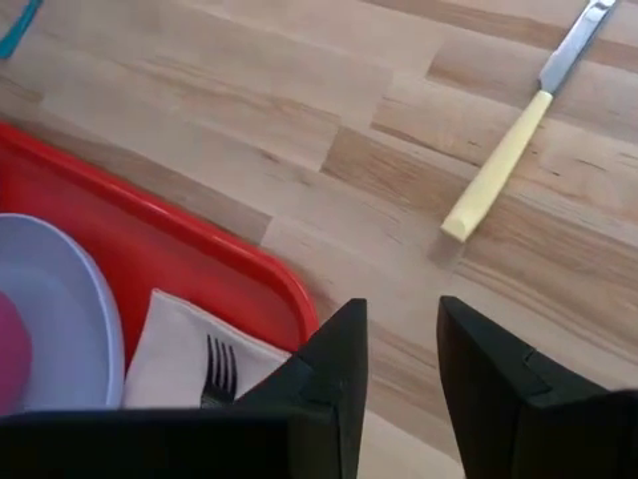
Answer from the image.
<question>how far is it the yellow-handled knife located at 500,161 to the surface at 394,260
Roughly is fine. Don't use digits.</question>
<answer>Nine centimetres.</answer>
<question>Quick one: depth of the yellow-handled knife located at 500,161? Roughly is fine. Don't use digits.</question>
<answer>Twenty-six centimetres.</answer>
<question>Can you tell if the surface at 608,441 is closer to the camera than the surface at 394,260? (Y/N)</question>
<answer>Y.</answer>
